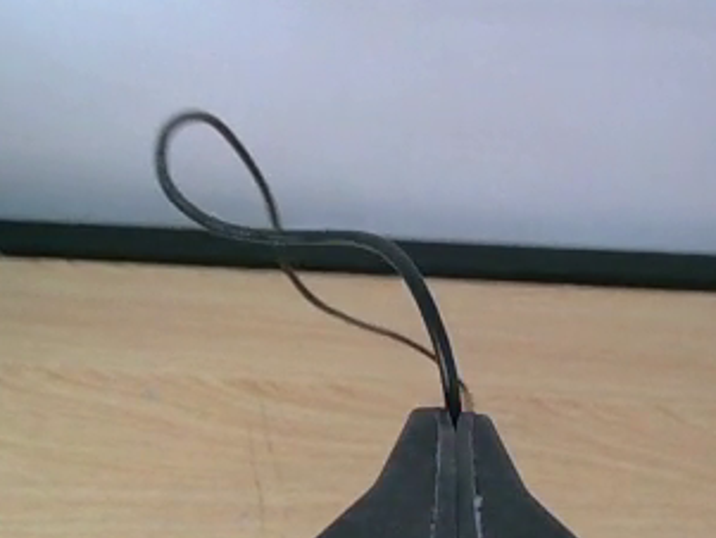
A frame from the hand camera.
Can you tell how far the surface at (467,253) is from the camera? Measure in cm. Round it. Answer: 57 cm.
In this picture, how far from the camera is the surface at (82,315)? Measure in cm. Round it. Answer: 55 cm.
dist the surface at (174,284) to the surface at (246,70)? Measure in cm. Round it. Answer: 15 cm.
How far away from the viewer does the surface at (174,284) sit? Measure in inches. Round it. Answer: 22 in.
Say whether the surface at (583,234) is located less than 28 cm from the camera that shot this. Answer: No.
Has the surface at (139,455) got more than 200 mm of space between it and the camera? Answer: Yes.
